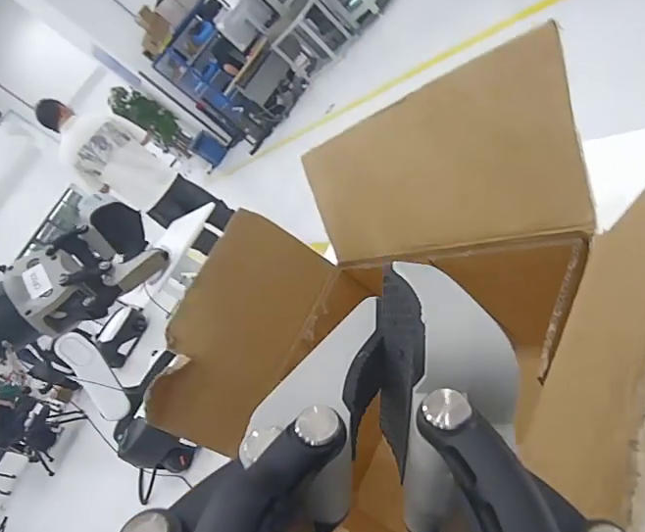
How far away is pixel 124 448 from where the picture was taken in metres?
2.246

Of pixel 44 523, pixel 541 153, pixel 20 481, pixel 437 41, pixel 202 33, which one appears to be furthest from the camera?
pixel 202 33

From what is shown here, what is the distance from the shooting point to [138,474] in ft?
9.323

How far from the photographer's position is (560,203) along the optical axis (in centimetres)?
26.7

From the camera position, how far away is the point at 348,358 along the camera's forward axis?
106 millimetres

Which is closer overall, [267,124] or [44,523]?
[44,523]

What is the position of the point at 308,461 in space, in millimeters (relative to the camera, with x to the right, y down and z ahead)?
(-3, 34, 80)

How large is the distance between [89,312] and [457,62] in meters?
2.762

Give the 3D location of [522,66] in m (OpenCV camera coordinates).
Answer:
(0.113, -0.115, 0.263)

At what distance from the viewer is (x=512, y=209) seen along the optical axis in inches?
11.80

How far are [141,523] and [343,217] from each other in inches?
16.69

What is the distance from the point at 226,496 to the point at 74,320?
402 millimetres

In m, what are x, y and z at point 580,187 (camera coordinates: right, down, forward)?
(0.144, -0.045, 0.251)

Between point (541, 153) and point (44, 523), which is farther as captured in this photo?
point (44, 523)

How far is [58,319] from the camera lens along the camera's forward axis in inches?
16.52

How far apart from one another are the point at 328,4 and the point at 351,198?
539.5 centimetres

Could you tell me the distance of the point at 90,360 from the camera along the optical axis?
2.330 metres

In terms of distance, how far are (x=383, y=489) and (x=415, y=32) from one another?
3.885 metres

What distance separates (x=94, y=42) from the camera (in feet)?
18.599

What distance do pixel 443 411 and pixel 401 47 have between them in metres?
4.111

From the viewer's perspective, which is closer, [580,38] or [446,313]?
[446,313]

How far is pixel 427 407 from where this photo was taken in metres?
0.083

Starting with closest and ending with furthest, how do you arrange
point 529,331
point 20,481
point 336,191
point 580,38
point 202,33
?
point 529,331
point 336,191
point 580,38
point 20,481
point 202,33
